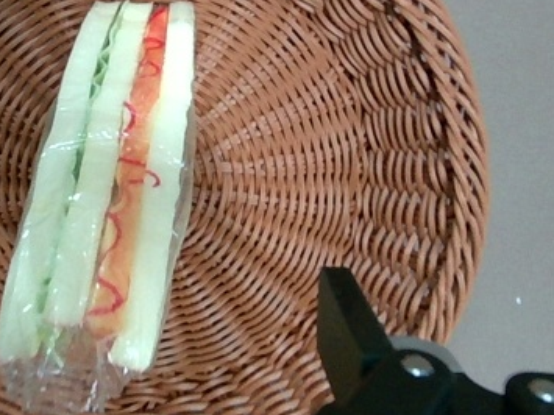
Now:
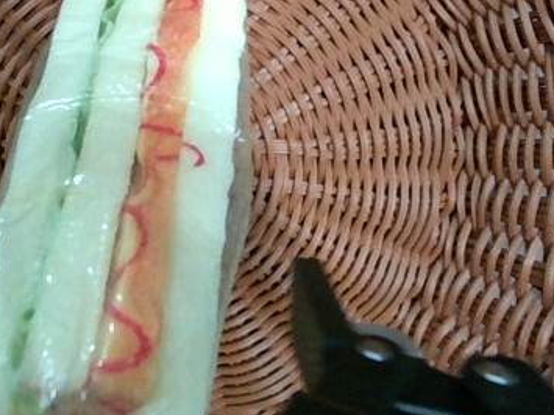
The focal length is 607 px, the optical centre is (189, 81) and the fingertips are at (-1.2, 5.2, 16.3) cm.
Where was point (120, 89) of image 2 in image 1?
[105, 135]
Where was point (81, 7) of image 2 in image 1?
[78, 74]
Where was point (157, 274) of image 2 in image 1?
[126, 256]
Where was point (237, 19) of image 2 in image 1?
[187, 82]
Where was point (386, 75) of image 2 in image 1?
[305, 113]
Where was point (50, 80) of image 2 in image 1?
[58, 128]
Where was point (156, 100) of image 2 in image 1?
[129, 142]
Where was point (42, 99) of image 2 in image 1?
[53, 142]
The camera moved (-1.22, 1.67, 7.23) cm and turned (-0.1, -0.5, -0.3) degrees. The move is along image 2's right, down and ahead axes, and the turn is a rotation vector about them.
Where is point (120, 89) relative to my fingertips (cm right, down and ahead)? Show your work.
Match in image 1: (105, 135)
Lens distortion: small
Corrected for the turn = (105, 135) rotated by (0.1, 0.5, 0.3) degrees = (110, 133)
Parallax in y = 133 - 89 = 44 px
Pixels from centre = 133 - 81 = 52 px
Depth = (focal length × move down - pixels from centre × move ahead) / parallax = (607 × 1.67 - 52 × 7.23) / 44 = (1013.69 - 375.96) / 44 = 637.73 / 44 = 14.5 cm
Right of the camera = (x - centre x) × depth / focal length = (120 - 189) × 14.5 / 607 = -1.6 cm
Down from the camera = (y - centre y) × depth / focal length = (89 - 81) × 14.5 / 607 = 0.2 cm
From the fingertips = (right, down, depth) - fingertips = (-1.6, 0.2, 14.5) - (-1.2, 5.2, 16.3) = (-0.4, -5.0, -1.8) cm
If I closed now, would that point be between the fingertips? no
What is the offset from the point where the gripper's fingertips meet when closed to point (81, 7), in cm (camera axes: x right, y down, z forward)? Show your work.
Match in image 1: (78, 74)
Lens distortion: small
Corrected for the turn = (78, 74) rotated by (0.1, 0.5, 0.3) degrees = (84, 72)
Parallax in y = 72 - 7 = 65 px
Pixels from centre = 72 - 81 = -9 px
Depth = (focal length × move down - pixels from centre × move ahead) / parallax = (607 × 1.67 - (-9) × 7.23) / 65 = (1013.69 - (-65.07)) / 65 = 1078.76 / 65 = 16.6 cm
Right of the camera = (x - centre x) × depth / focal length = (81 - 189) × 16.6 / 607 = -3.0 cm
Down from the camera = (y - centre y) × depth / focal length = (7 - 81) × 16.6 / 607 = -2.0 cm
From the fingertips = (right, down, depth) - fingertips = (-3.0, -2.0, 16.6) - (-1.2, 5.2, 16.3) = (-1.8, -7.2, 0.3) cm
If I closed now, would that point be between the fingertips? no
